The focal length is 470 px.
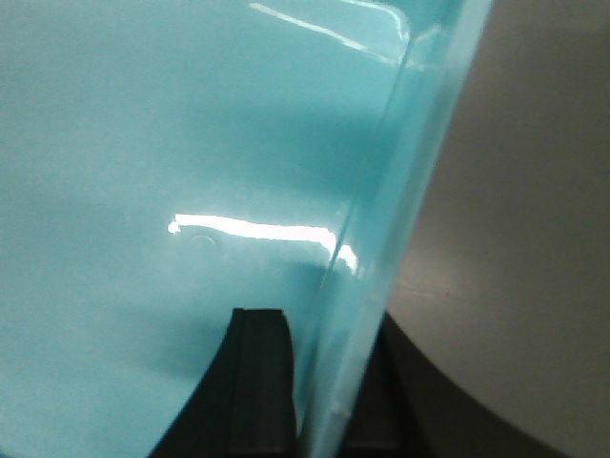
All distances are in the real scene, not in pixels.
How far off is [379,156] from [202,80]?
71mm

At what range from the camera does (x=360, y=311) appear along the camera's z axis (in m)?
0.093

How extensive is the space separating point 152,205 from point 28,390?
0.083 meters

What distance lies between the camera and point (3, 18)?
16.8cm

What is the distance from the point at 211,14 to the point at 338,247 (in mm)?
96

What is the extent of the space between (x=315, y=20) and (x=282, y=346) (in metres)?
0.127

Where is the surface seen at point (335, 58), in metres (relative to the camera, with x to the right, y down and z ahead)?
(0.011, -0.058, 0.177)

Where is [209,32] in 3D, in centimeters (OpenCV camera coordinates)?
(-3.4, -6.5, 17.1)

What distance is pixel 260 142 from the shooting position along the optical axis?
17.4 cm

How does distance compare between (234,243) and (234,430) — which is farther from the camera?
(234,243)

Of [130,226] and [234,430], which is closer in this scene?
[234,430]

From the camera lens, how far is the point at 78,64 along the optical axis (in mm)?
174

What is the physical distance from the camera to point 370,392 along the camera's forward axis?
79 mm

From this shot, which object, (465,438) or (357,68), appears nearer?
(465,438)

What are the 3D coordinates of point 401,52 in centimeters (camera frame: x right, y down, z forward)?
(3.6, -6.0, 17.7)

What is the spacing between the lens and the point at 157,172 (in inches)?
6.78

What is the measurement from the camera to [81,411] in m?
0.176

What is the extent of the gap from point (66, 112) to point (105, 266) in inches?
2.30

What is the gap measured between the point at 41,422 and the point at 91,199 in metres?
0.085

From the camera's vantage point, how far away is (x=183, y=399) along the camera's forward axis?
0.177 metres

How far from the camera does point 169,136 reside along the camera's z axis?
0.171 meters
